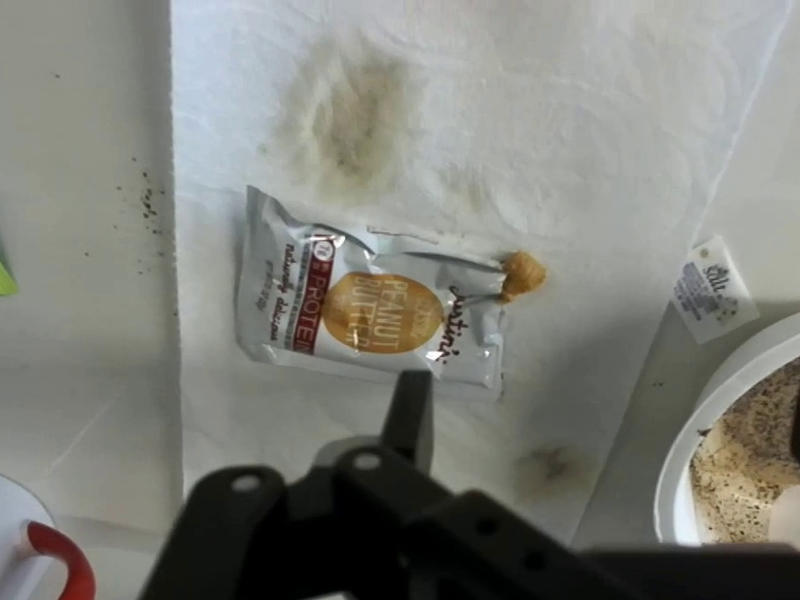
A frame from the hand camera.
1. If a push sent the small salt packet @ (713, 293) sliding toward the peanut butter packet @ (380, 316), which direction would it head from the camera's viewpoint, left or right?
left
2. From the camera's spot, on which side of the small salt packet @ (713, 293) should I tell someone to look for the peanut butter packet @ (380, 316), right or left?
left
